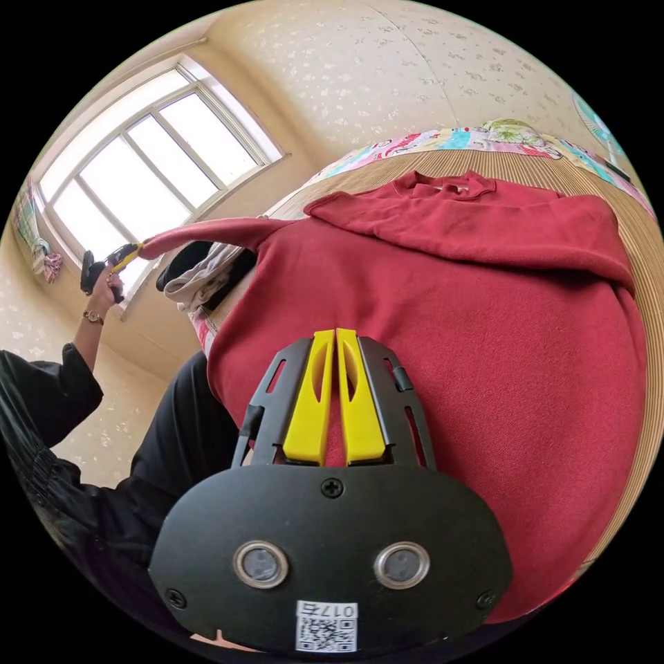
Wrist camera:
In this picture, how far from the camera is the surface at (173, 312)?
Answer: Estimated at 55.3in.
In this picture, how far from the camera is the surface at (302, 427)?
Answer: Estimated at 2.7in.
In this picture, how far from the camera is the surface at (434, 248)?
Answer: Estimated at 7.0in.
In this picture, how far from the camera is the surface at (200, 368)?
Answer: Estimated at 15.0in.
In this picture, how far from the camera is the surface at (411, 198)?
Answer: Estimated at 10.5in.
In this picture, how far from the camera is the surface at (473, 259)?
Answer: Estimated at 5.9in.
